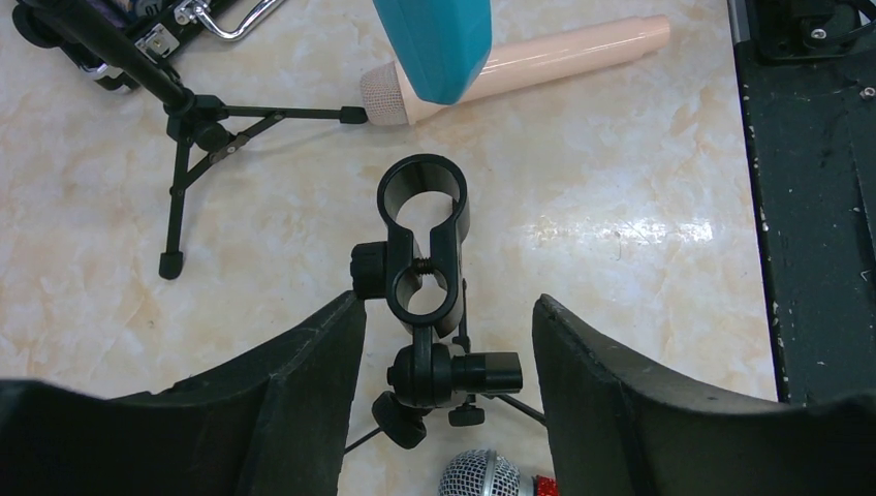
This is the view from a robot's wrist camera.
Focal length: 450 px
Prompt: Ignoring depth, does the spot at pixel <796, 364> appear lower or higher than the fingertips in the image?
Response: lower

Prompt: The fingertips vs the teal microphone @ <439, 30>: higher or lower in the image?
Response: lower

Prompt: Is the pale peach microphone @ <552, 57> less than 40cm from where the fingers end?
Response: yep

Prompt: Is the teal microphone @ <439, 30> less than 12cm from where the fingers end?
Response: yep

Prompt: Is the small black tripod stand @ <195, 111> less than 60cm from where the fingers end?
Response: yep

